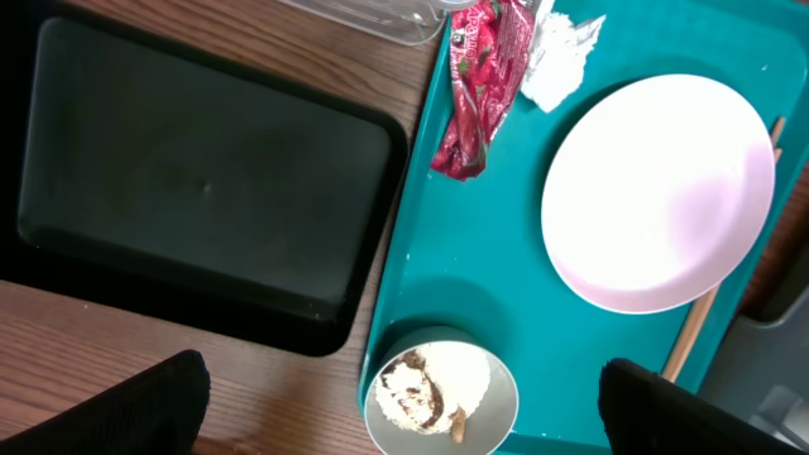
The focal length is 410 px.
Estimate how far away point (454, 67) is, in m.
0.275
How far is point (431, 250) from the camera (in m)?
0.333
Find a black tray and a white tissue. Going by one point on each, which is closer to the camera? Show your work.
Black tray: at (200, 178), depth ≈ 30.4 cm
White tissue: at (563, 43), depth ≈ 26.5 cm
Depths: 26.5 < 30.4
Closer to the camera: white tissue
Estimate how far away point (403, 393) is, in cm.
33.6
